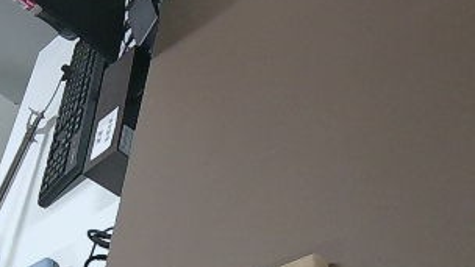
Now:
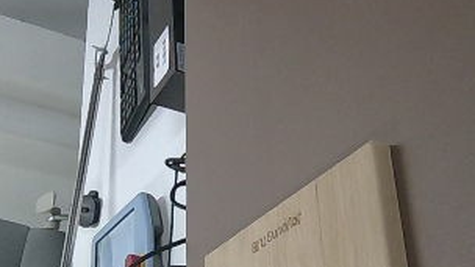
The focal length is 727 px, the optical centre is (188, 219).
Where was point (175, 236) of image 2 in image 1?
out of view
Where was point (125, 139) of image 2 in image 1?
[42, 203]
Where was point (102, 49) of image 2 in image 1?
[38, 113]
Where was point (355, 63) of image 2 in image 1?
[309, 182]
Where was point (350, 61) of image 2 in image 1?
[304, 179]
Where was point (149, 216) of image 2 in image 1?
out of view
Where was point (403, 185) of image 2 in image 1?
out of view
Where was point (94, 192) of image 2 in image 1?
out of view
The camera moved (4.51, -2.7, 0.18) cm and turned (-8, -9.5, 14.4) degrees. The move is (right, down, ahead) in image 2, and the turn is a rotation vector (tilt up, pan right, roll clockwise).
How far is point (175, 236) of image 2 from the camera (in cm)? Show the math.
In image 1: out of view, so can't triangulate
Depth by eye ≈ 97.5 cm
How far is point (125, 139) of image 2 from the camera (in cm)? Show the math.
In image 1: (42, 203)
Lens distortion: small
Without the rotation = (42, 203) rotated by (8, 9.5, -14.4) degrees = (151, 124)
Disparity in x = 151 − 125 = 26 px
Pixels from centre = 151 − 188 = -37 px
Depth = (focal length × move right − pixels from centre × move ahead) ÷ disparity = (727 × 4.51 − (-37) × 0.18) ÷ 26 = (3278.77 − (-6.66)) ÷ 26 = 3285.43 ÷ 26 = 126.4 cm
